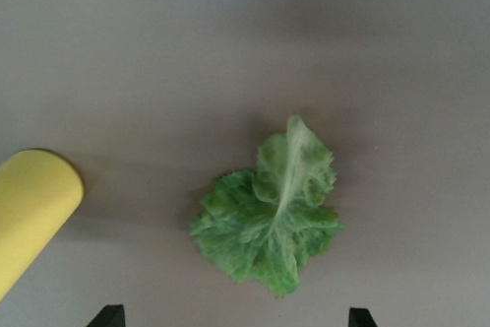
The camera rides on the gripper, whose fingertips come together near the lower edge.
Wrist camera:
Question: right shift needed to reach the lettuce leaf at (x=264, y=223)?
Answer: Yes

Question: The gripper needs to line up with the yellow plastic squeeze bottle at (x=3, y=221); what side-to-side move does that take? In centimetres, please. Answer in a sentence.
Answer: The sideways correction needed to align the end effector with the yellow plastic squeeze bottle at (x=3, y=221) is 15.9 centimetres to the left.

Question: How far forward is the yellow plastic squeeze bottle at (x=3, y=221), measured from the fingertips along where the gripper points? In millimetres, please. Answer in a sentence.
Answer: The forward offset of the yellow plastic squeeze bottle at (x=3, y=221) from the gripper's fingertips along the gripper's pointing direction is 86 millimetres.

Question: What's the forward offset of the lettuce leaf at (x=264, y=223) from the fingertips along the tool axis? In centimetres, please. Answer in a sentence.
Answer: Along the tool axis, the lettuce leaf at (x=264, y=223) sits beyond the tool tip by 14.3 centimetres.

